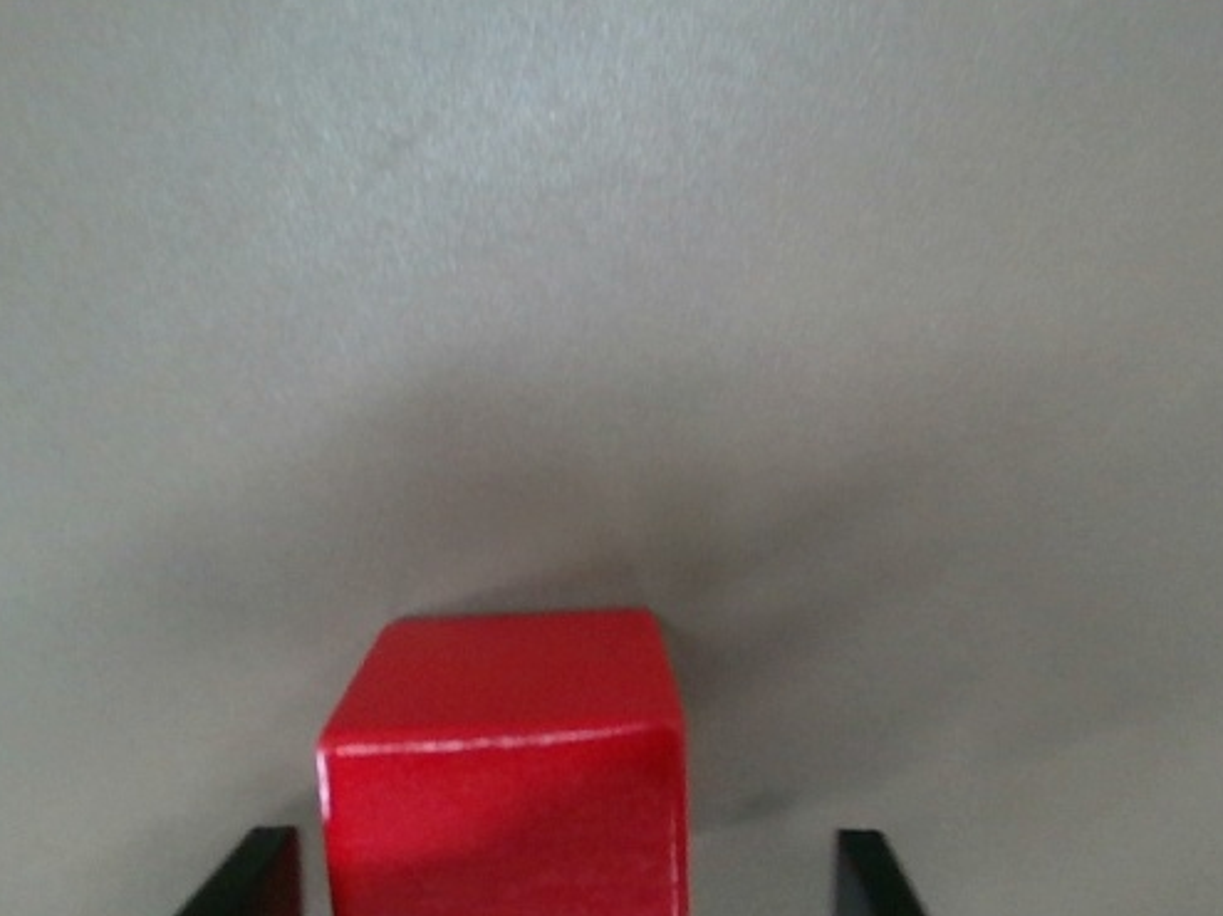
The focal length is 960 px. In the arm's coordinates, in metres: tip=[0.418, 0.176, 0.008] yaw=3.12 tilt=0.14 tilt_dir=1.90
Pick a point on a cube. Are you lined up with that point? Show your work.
Cube: pixel (501, 830)
Where the gripper would land: (568, 856)
Offset right in the image ~ -0.008 m
Offset up in the image ~ 0.027 m
Image right, in the arm's axes = (cos(yaw), sin(yaw)) = (cos(3.12), sin(3.12)) = (-1.000, 0.022)
Image up, in the arm's axes = (-sin(yaw), cos(yaw)) = (-0.022, -1.000)
Move = offset right * image right + offset up * image up = -0.008 * (-1.000, 0.022) + 0.027 * (-0.022, -1.000) = (0.007, -0.027) m
New position = tip + move = (0.418, 0.176) + (0.007, -0.027) = (0.425, 0.149) m
Distance to move = sqrt(0.007**2 + (-0.027)**2) = 0.028 m
Lined up (within 0.02 m)? 0.028 >= 0.02, so no
